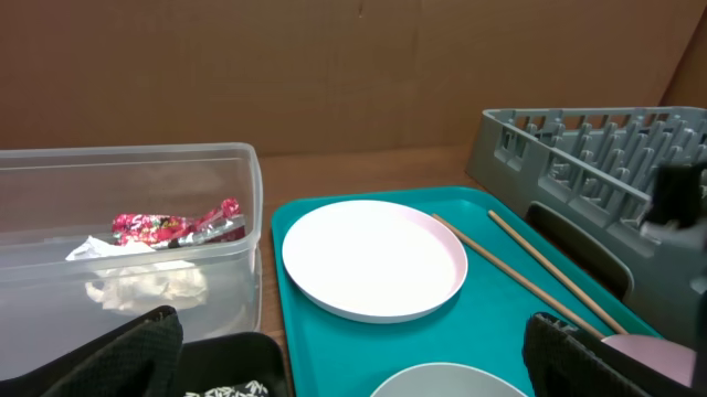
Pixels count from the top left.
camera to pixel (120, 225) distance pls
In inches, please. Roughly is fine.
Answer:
approximately 14 inches
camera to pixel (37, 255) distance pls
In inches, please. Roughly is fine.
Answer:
approximately 14 inches
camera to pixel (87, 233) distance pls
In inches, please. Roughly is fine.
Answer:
approximately 15 inches
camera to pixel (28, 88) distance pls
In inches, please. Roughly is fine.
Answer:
approximately 18 inches
